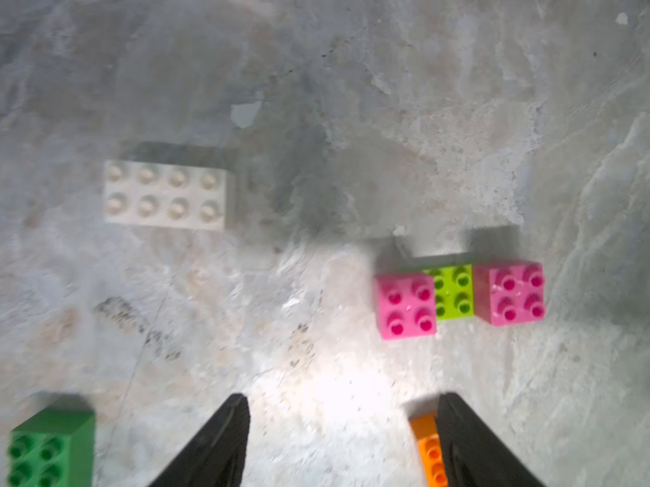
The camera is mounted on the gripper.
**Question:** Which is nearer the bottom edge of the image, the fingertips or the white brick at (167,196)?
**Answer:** the fingertips

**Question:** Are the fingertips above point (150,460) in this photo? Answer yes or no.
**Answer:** yes

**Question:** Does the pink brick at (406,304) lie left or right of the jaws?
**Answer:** right

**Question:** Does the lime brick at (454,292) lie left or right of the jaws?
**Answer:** right

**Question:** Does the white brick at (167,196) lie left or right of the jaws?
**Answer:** left

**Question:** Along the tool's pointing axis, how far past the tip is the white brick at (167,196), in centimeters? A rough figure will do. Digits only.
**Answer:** 9

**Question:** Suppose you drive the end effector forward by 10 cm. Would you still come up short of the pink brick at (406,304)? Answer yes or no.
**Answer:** no

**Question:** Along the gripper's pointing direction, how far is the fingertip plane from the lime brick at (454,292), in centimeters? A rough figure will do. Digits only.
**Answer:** 9

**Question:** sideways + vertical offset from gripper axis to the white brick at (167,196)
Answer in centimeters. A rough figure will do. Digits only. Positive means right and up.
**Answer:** [-10, 4]

